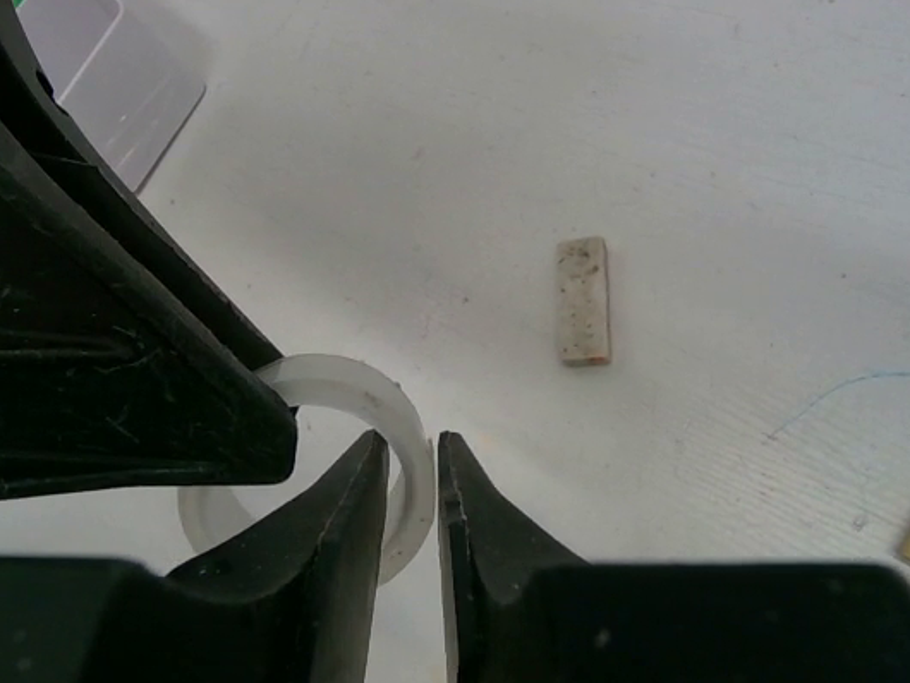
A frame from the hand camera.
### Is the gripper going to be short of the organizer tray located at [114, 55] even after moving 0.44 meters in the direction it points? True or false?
False.

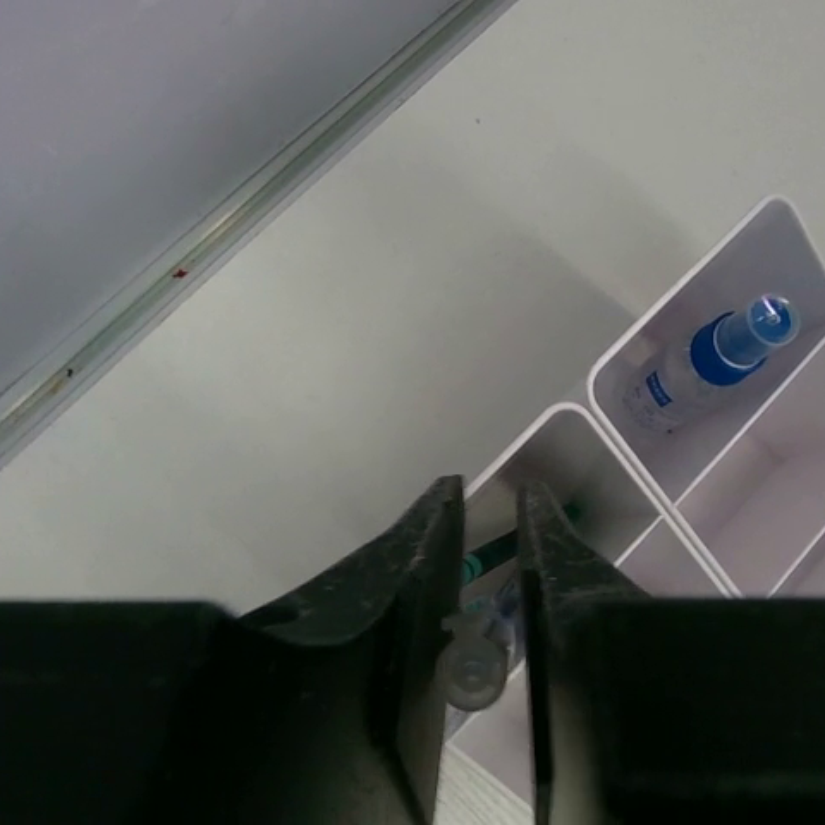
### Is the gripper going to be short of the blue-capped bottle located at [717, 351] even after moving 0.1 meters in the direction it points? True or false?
False.

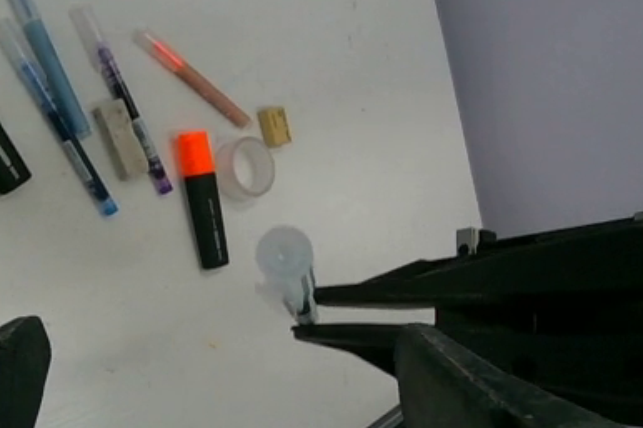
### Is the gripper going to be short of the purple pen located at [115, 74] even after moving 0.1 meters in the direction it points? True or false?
True.

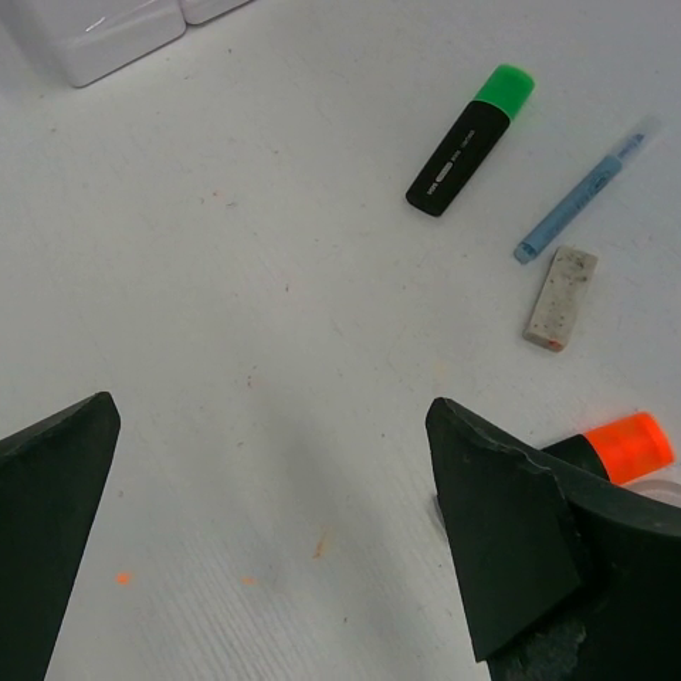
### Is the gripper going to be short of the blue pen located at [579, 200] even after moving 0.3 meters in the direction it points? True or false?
False.

